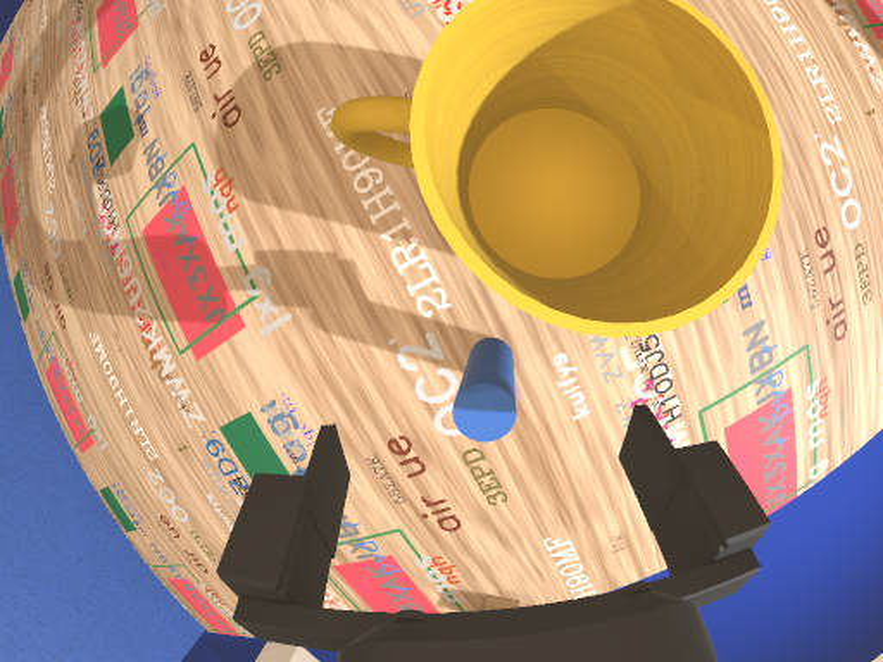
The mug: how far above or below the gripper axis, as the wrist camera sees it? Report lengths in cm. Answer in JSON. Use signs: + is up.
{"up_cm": 7.0}
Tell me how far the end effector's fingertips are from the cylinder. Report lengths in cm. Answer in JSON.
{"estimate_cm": 2.8}
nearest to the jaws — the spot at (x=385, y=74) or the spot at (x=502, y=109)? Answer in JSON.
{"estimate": "spot at (x=502, y=109)"}
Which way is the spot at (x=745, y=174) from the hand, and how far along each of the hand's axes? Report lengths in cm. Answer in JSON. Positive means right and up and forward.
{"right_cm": 6.5, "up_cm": 7.5, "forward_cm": 0.8}
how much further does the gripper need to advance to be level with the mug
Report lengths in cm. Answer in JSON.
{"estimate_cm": 10.1}
